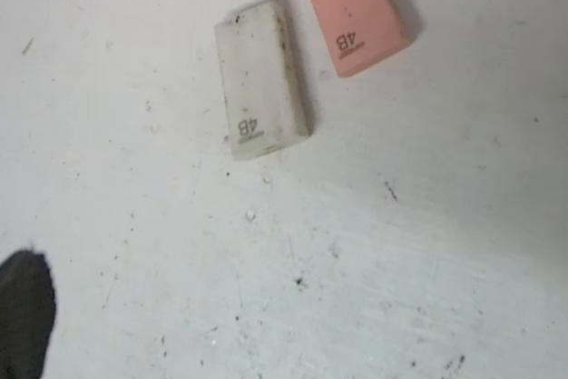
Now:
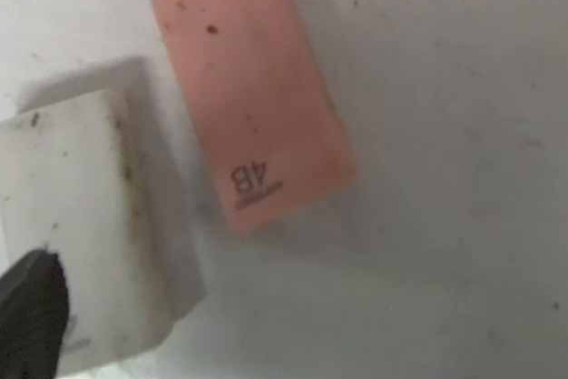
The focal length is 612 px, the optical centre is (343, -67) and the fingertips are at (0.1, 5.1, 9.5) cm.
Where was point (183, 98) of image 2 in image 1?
[312, 7]
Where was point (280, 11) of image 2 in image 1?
out of view
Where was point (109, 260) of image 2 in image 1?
[273, 89]
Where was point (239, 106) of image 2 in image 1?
[340, 3]
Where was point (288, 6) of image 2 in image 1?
out of view
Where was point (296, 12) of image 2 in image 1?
out of view
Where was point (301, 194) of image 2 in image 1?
[375, 48]
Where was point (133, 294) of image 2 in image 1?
[286, 108]
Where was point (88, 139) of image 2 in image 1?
[263, 27]
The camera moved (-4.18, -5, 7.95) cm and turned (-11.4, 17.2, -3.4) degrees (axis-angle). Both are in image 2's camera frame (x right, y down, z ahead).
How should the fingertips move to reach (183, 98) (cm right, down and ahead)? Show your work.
Same point in image 1: (312, 7)
Lens distortion: small
Without the rotation = (312, 7) rotated by (11.4, -17.2, 3.4) degrees = (118, -123)
Shift in y = -123 - 98 = -221 px
Pixels from centre = -123 - (-67) = -56 px
Depth = (focal length × move down - pixels from centre × move ahead) / shift = (612 × (-5) - (-56) × 7.95) / (-221) = (-3060 - (-445.2)) / (-221) = -2614.8 / (-221) = 11.8 cm
Right of the camera ≈ -3.1 cm
Down from the camera ≈ 3.0 cm
Offset = (right, down, depth) - fingertips = (-3.1, 3.0, 11.8) - (0.1, 5.1, 9.5) = (-3.2, -2.1, 2.3) cm
Would the fingertips close on that exact spot? no
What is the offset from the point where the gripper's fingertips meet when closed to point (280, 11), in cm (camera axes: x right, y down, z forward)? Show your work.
Same point in image 1: out of view, so can't triangulate
Depth ≈ 11.6 cm
Right of the camera = (x - centre x) × depth / focal length = (280 - 343) × 11.6 / 612 = -1.2 cm
Down from the camera = (y - centre y) × depth / focal length = (11 - (-67)) × 11.6 / 612 = 1.5 cm
Offset = (right, down, depth) - fingertips = (-1.2, 1.5, 11.6) - (0.1, 5.1, 9.5) = (-1.3, -3.6, 2.1) cm
Would the fingertips close on that exact spot? no
